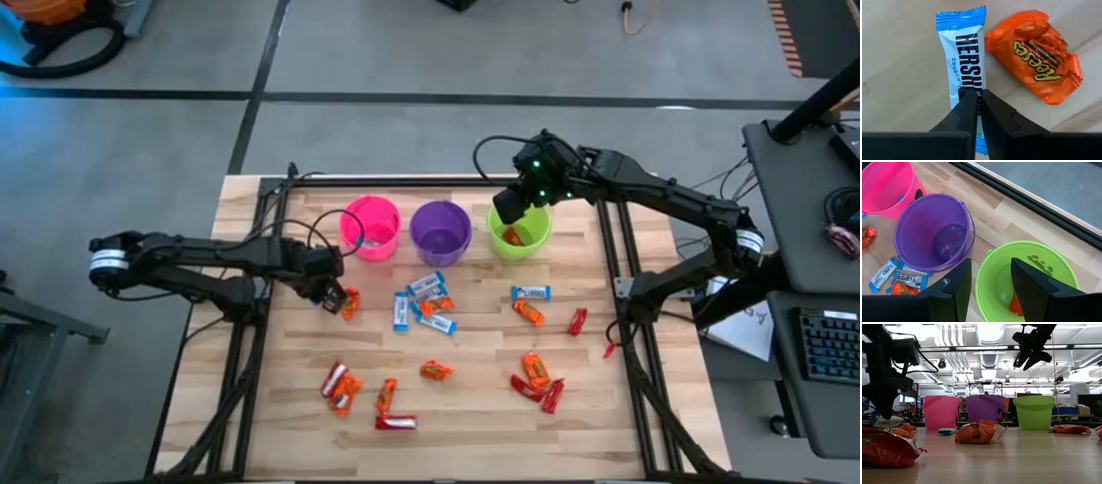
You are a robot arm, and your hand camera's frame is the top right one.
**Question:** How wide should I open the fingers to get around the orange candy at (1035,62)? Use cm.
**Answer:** I'd put it at 4.5 cm.

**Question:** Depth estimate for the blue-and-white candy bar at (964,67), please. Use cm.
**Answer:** I'd estimate 10.4 cm.

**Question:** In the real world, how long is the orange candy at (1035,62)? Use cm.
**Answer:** Looks like 7.8 cm.

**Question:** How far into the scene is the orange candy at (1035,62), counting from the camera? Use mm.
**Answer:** Around 129 mm.

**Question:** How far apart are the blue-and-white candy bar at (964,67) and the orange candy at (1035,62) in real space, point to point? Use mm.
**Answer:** About 60 mm, straight-line.

